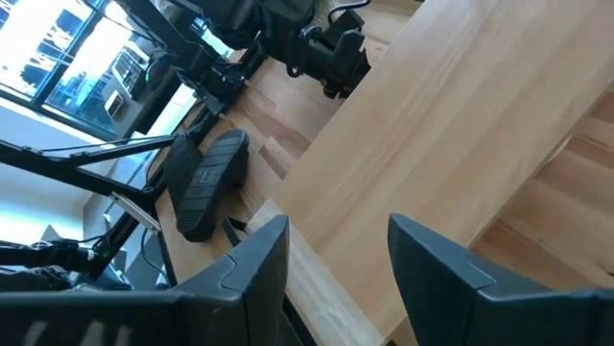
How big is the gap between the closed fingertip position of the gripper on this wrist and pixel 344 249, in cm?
18.2

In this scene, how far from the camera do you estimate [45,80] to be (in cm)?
297.8

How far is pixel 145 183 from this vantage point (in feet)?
2.894

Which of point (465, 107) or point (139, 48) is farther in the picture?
point (139, 48)

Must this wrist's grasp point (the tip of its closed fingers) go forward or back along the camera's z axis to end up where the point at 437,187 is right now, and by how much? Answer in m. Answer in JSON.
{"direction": "forward", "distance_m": 0.144}

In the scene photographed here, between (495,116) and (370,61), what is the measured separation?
349 mm

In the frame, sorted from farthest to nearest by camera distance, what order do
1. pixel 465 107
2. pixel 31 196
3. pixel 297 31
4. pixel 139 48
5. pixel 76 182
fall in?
1. pixel 31 196
2. pixel 139 48
3. pixel 76 182
4. pixel 297 31
5. pixel 465 107

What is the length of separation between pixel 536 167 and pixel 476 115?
0.062 metres

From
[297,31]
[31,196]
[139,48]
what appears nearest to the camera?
[297,31]

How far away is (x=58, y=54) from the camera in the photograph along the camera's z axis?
294.7 cm

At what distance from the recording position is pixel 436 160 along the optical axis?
263 mm

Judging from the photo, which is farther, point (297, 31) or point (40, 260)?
point (40, 260)

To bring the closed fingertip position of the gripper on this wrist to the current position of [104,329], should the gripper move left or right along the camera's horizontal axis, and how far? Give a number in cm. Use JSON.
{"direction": "left", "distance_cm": 3.5}

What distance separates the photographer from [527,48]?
0.252m

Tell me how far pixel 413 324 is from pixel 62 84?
12.961 ft

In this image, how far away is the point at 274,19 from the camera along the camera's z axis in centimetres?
43.2

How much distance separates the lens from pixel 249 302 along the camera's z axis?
61 millimetres

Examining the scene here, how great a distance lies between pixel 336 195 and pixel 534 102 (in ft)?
0.593

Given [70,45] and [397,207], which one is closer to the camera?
[397,207]

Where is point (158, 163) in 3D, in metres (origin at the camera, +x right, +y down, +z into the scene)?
(-0.439, -0.027, 0.882)

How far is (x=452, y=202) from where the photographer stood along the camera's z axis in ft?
0.796

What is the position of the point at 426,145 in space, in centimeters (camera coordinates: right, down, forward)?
(10.0, -2.4, 27.4)

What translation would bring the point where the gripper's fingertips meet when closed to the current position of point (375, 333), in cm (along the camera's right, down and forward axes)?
(3.8, 10.5, 13.0)

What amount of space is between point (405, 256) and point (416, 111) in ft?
0.750

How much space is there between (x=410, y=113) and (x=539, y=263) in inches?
7.86

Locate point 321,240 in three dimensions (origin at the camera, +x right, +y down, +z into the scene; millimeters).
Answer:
(9, 65, 300)

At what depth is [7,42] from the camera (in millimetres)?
2737
